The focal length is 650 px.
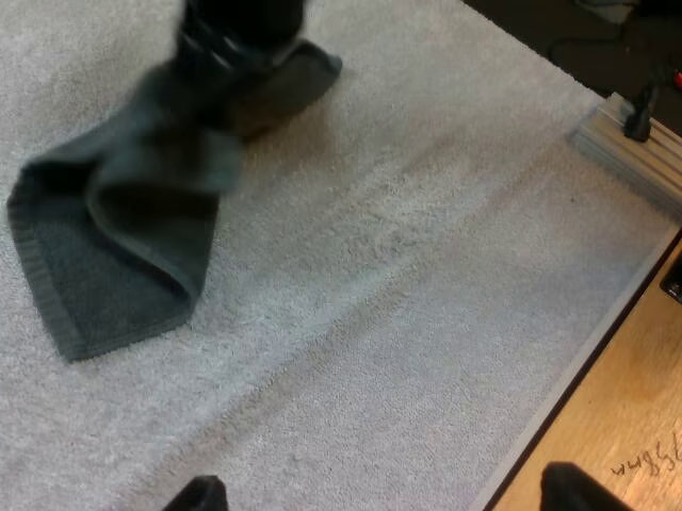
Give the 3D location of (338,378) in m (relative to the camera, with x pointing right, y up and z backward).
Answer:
(-0.010, -0.067, -0.392)

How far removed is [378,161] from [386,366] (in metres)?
0.172

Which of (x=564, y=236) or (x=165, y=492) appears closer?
(x=165, y=492)

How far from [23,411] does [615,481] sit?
1.115ft

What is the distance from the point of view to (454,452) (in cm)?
38.4

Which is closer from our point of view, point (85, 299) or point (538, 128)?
point (85, 299)

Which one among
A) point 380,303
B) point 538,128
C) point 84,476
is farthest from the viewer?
point 538,128

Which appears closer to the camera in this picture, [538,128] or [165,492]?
[165,492]

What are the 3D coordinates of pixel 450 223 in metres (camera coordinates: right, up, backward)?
(0.071, 0.033, -0.482)

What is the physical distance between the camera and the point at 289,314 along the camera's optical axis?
0.407 meters

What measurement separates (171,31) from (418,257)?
26.8 centimetres

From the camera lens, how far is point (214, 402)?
1.197ft

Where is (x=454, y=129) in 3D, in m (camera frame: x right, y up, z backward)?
(0.083, 0.115, -0.539)

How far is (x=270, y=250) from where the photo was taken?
0.429m

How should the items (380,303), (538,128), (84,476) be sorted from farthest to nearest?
(538,128) > (380,303) > (84,476)

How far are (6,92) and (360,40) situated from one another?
0.932ft

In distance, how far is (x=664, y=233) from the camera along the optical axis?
530 millimetres

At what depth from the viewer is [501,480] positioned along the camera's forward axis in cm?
38.1

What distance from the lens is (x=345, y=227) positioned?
0.456m

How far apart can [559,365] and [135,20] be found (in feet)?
1.349

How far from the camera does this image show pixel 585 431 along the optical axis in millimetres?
412

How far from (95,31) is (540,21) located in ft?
2.660

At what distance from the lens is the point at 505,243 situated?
1.590 feet
